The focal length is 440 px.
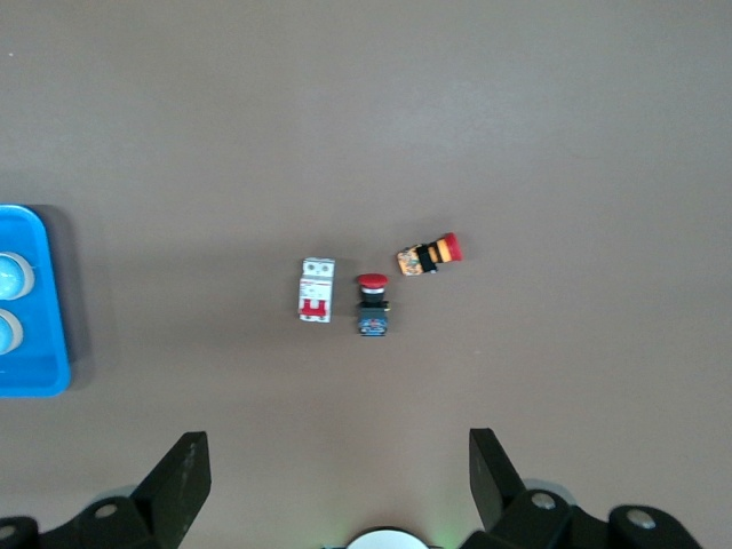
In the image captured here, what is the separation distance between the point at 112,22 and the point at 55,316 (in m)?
0.375

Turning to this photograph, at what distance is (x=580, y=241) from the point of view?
571mm

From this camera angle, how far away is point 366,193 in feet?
1.849

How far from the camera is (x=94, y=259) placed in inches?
23.20

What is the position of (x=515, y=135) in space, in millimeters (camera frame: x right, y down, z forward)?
(180, -174, 544)

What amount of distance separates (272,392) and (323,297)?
0.190 m

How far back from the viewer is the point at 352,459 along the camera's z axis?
0.648 m

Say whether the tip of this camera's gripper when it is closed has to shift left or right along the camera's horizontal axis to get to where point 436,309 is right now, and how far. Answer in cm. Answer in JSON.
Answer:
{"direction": "right", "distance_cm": 10.1}

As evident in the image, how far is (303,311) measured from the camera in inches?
20.78

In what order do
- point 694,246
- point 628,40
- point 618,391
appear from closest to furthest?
point 628,40 < point 694,246 < point 618,391

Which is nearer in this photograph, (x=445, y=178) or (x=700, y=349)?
(x=445, y=178)

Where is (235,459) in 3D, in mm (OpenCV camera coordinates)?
(-198, 271, 652)

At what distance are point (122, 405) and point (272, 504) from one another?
26.6 centimetres

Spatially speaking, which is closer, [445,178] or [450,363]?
[445,178]

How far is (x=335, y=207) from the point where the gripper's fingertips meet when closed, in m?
0.432

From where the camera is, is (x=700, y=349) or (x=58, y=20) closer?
(x=58, y=20)

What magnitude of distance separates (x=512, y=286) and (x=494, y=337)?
7.5cm

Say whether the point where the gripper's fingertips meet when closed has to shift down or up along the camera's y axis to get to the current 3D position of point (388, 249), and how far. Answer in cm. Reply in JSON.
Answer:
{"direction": "up", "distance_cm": 9.4}

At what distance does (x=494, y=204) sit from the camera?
1.846 ft

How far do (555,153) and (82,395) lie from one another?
0.728m

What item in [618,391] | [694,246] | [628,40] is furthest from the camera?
[618,391]

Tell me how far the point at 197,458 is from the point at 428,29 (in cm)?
53.2

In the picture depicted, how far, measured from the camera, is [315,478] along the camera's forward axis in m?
0.656

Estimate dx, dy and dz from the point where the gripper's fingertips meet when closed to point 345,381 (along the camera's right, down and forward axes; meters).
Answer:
(-0.021, 0.088, 0.457)

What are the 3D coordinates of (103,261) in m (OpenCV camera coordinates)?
(-0.356, -0.020, 0.590)

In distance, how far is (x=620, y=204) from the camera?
55.9cm

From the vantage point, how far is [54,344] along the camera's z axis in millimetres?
583
